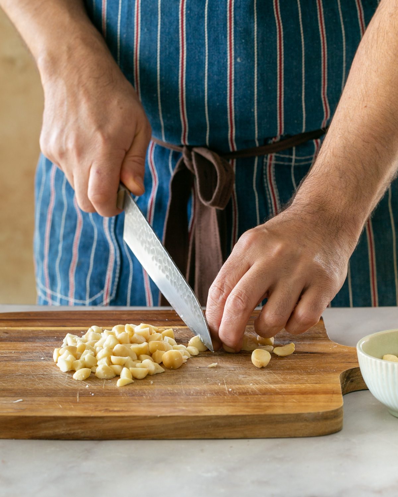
> Where along the depth axis is the chef knife, counting from the camera? (in m) Roughly is fine. Tell me briefly.
Depth: 0.81 metres.
